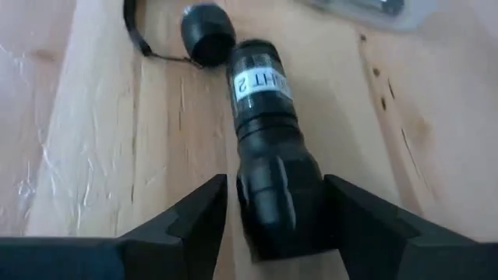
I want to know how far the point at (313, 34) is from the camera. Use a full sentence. The camera sees the point at (313, 34) at a depth of 166 millimeters.
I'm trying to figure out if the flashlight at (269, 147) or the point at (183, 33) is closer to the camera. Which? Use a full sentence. In the comparison between the flashlight at (269, 147) and the point at (183, 33), the closer to the camera is the flashlight at (269, 147).
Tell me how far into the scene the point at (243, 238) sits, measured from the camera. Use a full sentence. Relative to the camera, the point at (243, 238) sits at a depth of 115 millimeters.
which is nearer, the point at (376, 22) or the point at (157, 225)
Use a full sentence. Of the point at (157, 225) and the point at (376, 22), the one nearer the lens is the point at (157, 225).
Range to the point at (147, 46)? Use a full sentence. The depth of the point at (147, 46) is 153 millimeters.
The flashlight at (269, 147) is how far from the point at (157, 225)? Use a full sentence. From the point at (157, 225) to the flashlight at (269, 147) it is 52 millimeters.
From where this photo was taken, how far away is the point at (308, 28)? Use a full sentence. In this image, the depth of the point at (308, 28) is roughly 168 millimeters.
